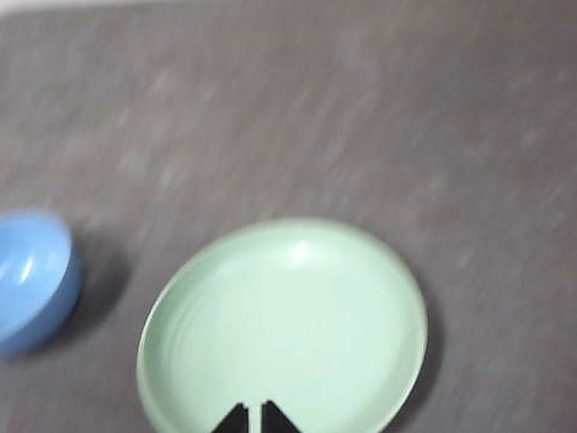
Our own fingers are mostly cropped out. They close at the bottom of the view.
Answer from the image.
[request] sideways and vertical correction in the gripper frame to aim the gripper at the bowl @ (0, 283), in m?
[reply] Go 0.227m left and 0.106m down.
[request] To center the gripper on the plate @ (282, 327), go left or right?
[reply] Right, that's it.
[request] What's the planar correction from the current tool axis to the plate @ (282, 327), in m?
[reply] Move 0.022m right and 0.102m down.
